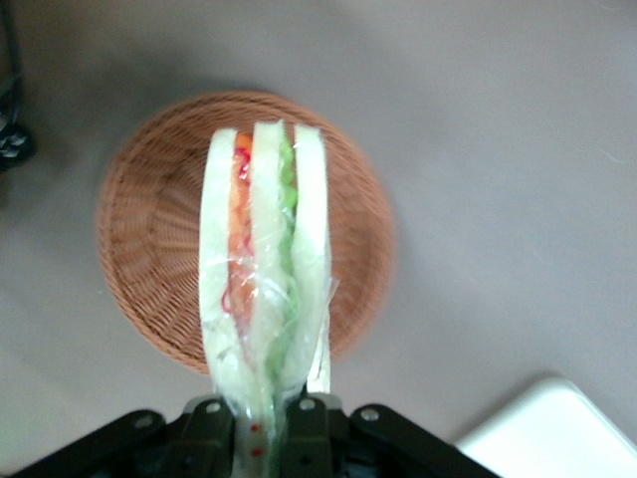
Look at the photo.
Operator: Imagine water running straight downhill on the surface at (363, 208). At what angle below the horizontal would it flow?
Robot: 61 degrees
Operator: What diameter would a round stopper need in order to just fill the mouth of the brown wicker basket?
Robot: 27 centimeters
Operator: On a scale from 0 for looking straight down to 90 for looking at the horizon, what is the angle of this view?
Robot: 15 degrees
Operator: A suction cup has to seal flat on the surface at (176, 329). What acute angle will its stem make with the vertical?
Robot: 55 degrees
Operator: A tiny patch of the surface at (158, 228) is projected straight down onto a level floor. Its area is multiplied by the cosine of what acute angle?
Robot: 10 degrees
